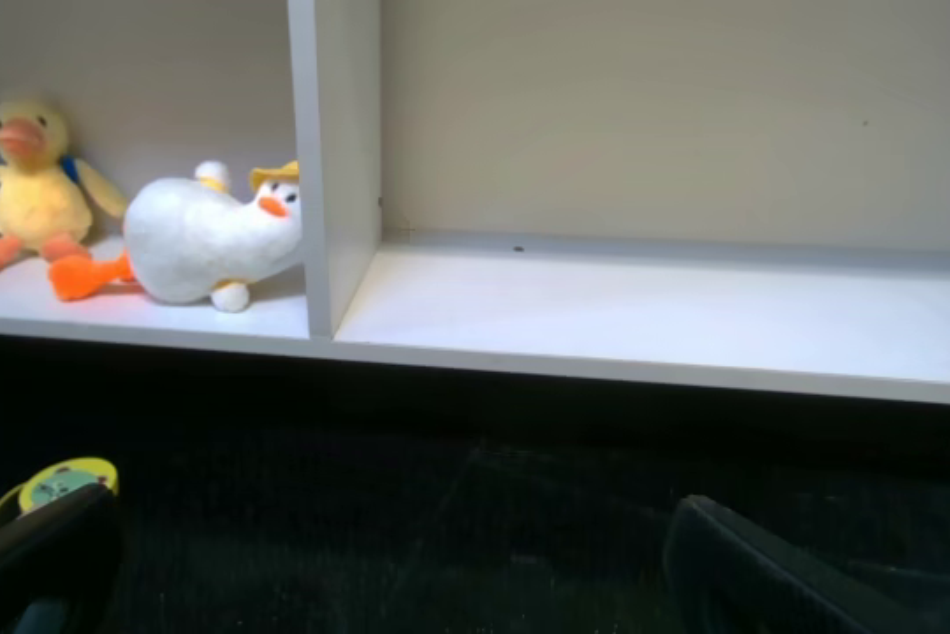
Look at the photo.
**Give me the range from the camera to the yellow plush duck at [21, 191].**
Roughly 415 mm.

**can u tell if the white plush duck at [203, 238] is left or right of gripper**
Left.

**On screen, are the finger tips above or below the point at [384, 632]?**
Above.

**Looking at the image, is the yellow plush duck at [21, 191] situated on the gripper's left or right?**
Left.

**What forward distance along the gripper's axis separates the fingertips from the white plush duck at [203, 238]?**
Roughly 242 mm.

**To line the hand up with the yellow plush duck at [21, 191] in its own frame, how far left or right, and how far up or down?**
Left 277 mm, down 39 mm.

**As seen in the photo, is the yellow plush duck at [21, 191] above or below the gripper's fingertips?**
Above.

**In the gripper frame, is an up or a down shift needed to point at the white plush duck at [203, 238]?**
Down.

